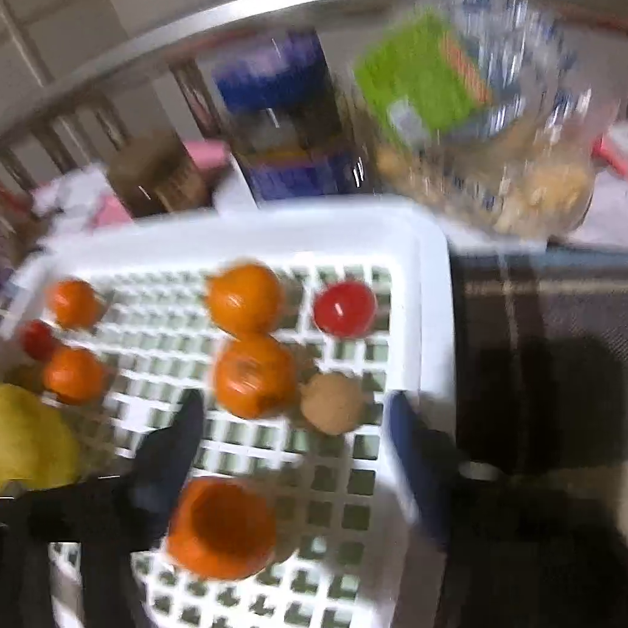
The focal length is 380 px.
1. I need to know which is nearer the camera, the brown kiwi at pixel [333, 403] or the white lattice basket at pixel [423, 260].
The brown kiwi
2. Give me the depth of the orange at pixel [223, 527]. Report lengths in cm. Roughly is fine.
Approximately 11cm
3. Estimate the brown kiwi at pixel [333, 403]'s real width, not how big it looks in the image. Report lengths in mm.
Approximately 28mm
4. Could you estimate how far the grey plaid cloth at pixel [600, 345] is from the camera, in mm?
Approximately 147mm
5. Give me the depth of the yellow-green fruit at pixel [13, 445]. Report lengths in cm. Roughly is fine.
Approximately 13cm
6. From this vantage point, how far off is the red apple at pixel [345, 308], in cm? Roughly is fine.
Approximately 17cm
